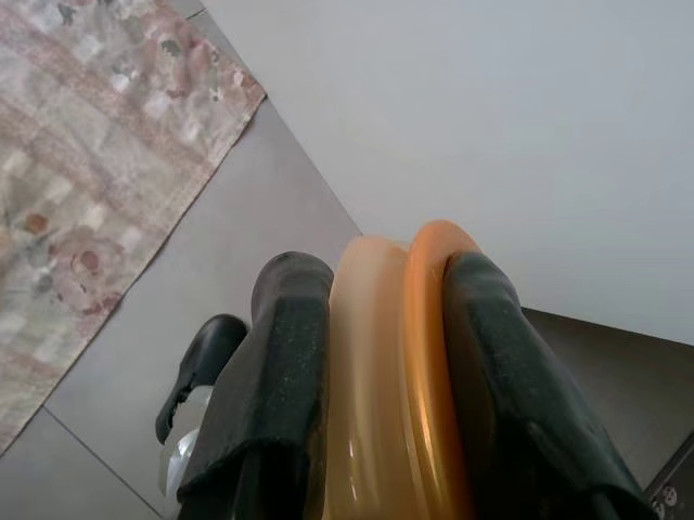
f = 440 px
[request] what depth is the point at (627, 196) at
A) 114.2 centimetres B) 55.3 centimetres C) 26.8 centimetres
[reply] C
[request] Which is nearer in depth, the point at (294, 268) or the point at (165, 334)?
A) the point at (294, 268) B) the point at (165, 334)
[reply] A
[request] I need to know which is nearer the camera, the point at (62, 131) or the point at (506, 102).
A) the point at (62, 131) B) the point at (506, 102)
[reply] B
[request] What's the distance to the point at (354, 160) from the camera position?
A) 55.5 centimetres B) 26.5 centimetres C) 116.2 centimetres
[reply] A
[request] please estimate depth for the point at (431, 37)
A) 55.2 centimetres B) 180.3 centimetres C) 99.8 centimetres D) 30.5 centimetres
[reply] D
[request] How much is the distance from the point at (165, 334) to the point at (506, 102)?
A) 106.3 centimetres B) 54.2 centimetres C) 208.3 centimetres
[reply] B
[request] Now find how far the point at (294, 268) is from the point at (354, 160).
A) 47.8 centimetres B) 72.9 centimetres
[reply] A
